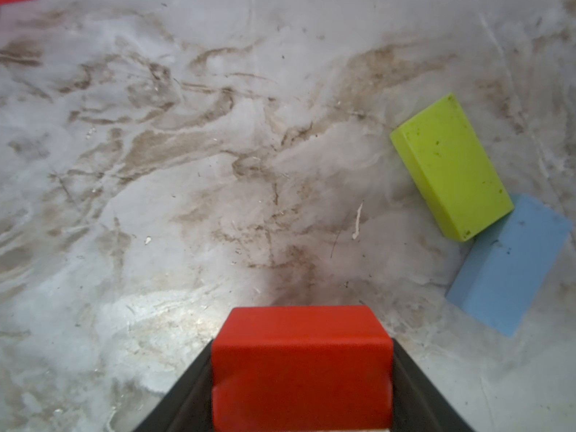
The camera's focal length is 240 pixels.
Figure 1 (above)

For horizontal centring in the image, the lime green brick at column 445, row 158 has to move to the left.
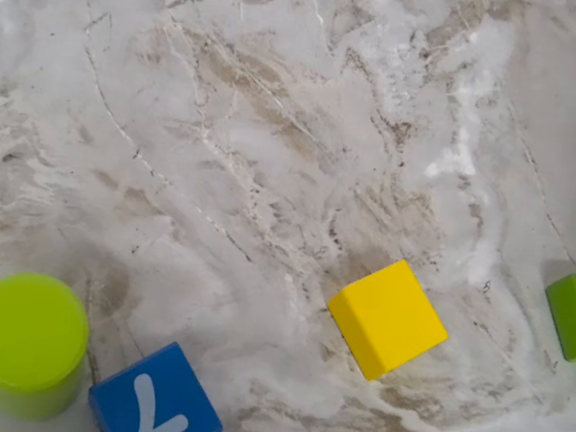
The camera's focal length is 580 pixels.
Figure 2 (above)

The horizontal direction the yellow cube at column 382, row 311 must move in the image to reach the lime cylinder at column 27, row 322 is left.
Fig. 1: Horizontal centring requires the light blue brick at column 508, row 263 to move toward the left.
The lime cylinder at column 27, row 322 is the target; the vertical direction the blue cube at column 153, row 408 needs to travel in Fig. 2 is up.
